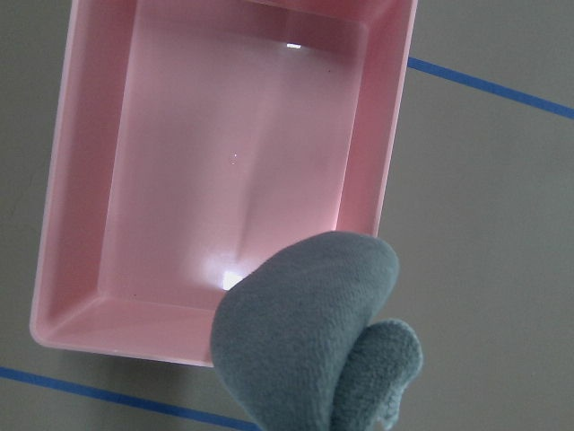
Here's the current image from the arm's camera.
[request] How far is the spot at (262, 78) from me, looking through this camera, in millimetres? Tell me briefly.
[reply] Roughly 392 millimeters from the viewpoint.
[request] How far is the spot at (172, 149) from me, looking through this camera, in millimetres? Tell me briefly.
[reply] Roughly 391 millimeters from the viewpoint.
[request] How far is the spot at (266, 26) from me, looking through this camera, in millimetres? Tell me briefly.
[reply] Roughly 388 millimeters from the viewpoint.
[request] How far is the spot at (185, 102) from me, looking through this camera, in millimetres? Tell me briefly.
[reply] Roughly 388 millimeters from the viewpoint.
